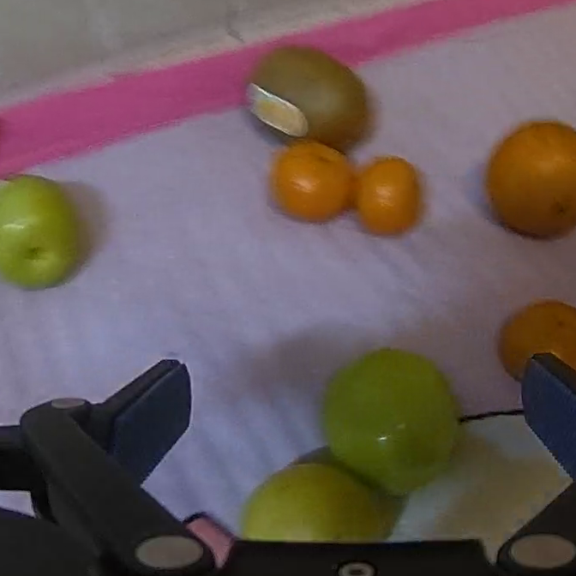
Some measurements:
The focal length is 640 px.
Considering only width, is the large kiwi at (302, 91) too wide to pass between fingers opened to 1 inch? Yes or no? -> Yes.
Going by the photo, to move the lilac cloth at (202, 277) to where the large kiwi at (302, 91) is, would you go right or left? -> Right.
